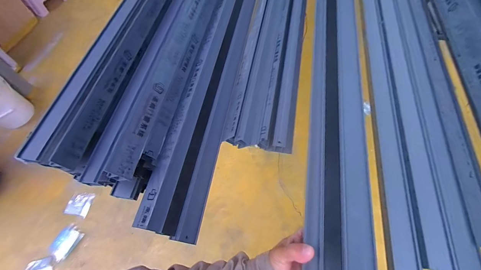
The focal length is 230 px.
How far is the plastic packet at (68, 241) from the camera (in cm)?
135.9
